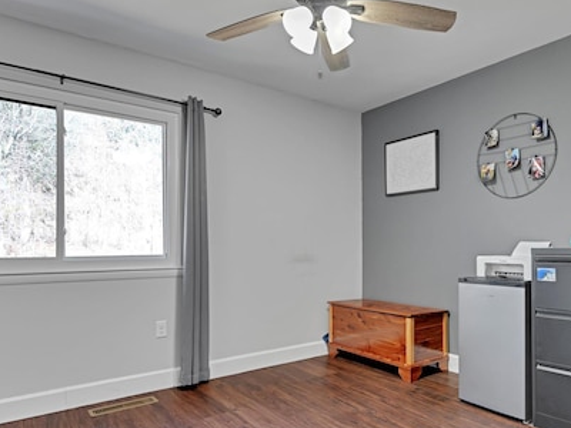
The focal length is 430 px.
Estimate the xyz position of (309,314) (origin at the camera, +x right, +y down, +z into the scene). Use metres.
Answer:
(0.25, 0.99, 4.15)

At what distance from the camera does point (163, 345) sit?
3.45 meters

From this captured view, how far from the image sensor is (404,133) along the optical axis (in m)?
4.09

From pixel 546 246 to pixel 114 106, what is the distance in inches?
128

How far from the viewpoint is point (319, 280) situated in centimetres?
425

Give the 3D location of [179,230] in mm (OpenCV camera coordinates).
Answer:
(-813, 140, 3583)

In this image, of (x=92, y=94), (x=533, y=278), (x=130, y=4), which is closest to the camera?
(x=533, y=278)

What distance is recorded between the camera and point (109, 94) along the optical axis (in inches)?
133

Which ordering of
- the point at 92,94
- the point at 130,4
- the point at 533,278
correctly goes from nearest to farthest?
the point at 533,278 → the point at 130,4 → the point at 92,94

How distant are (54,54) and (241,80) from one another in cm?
136

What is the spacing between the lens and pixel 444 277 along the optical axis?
360 cm

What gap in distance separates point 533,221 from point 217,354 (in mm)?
2712

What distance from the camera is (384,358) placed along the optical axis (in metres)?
3.44

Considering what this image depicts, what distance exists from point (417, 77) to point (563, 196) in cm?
157

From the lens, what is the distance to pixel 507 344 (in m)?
2.48

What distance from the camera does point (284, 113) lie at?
4166 mm

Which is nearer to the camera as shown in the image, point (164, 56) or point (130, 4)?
point (130, 4)

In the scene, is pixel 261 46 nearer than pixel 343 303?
Yes

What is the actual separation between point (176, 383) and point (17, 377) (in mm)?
1001

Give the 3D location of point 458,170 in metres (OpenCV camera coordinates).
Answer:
(1.49, -0.37, 3.52)

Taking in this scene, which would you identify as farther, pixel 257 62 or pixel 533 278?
pixel 257 62

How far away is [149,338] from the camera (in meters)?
3.40

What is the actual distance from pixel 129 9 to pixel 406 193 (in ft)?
8.56
